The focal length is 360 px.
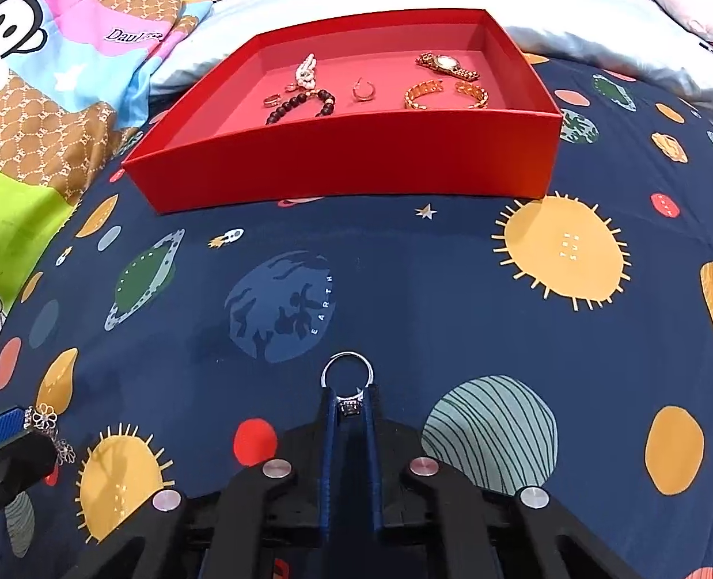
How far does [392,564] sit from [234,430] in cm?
7.9

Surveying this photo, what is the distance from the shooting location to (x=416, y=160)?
15.8cm

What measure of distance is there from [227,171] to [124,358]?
0.377 ft

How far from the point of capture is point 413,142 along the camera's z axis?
0.489 ft

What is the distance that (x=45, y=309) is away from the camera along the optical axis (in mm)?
200

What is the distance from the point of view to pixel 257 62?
0.315 metres

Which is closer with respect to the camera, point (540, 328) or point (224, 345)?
point (540, 328)

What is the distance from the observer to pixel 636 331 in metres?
0.116

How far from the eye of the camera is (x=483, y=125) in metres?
0.134

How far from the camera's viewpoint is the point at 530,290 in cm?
13.6

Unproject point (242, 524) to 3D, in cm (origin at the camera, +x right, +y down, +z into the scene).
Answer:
(-2.3, 4.6, 5.7)

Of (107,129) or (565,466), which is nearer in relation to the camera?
(565,466)

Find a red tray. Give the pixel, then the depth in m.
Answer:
[349, 161], 0.164 m

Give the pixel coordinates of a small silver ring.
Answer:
(341,354)

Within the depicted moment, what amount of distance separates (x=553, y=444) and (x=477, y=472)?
1.16 inches

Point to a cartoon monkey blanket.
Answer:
[3,98]

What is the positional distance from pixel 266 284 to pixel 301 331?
32 millimetres

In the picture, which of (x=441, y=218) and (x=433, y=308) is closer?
(x=433, y=308)

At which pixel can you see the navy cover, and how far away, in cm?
[464, 282], 14.4 cm

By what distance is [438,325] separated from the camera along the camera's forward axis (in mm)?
136

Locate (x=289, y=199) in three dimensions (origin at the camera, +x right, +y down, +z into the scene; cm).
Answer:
(-3.7, -5.0, 19.2)
